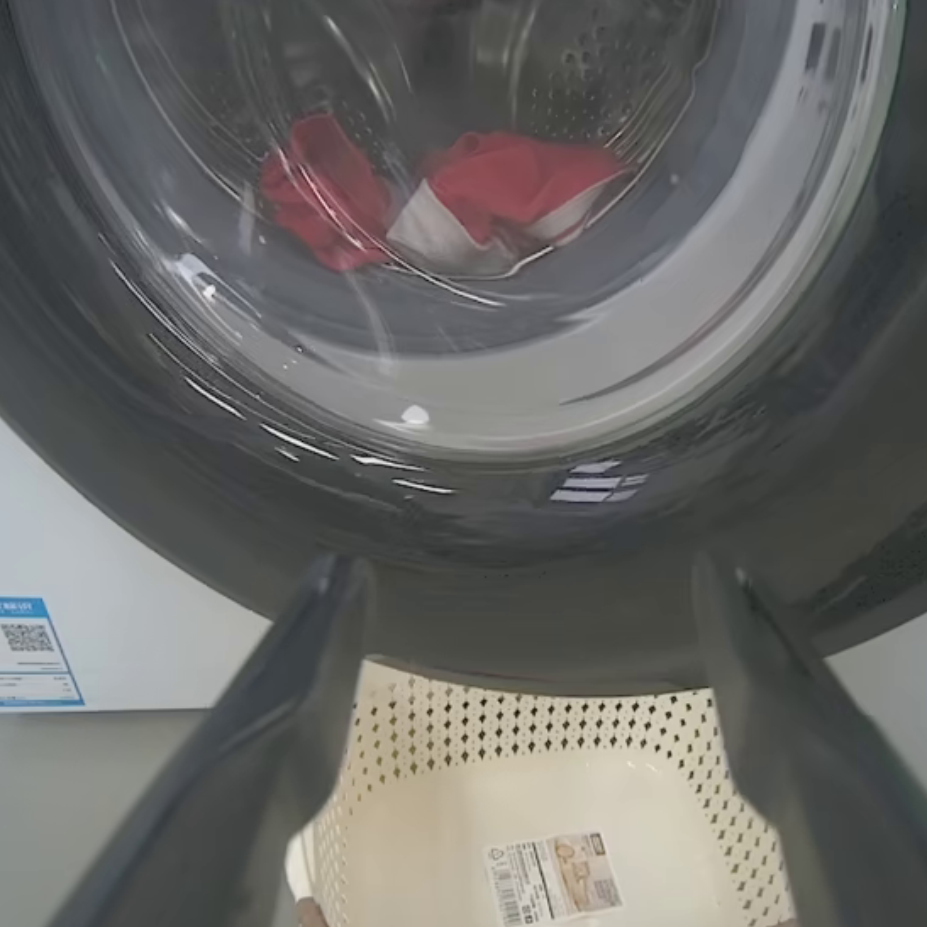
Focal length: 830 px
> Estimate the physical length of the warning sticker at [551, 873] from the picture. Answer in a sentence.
Measured end to end, the warning sticker at [551, 873] is approximately 7.4 cm.
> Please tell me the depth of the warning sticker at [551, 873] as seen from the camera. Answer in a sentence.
Measured from the camera, the warning sticker at [551, 873] is 51.5 cm away.
